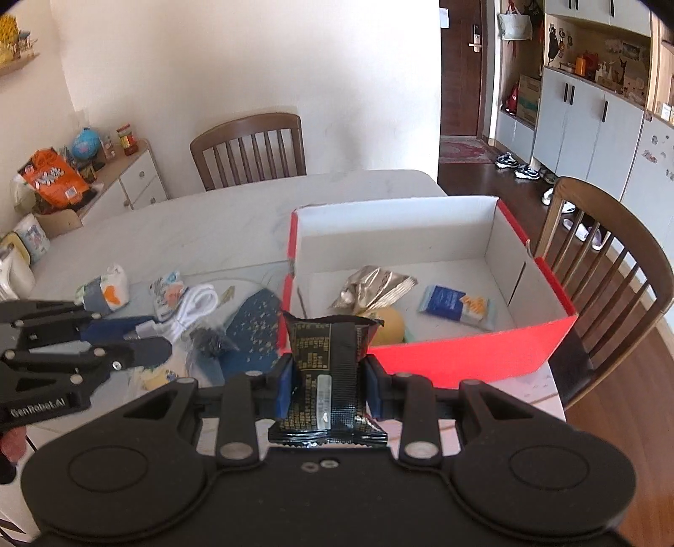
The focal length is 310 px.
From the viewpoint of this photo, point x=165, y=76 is 36.3 in away.
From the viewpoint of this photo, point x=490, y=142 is 101.0 in away.
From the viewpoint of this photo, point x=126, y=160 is 40.5 in away.
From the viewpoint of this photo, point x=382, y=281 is 14.3 in away.
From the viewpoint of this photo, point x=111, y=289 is 17.0 in away.
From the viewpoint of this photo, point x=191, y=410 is 2.9 in away.
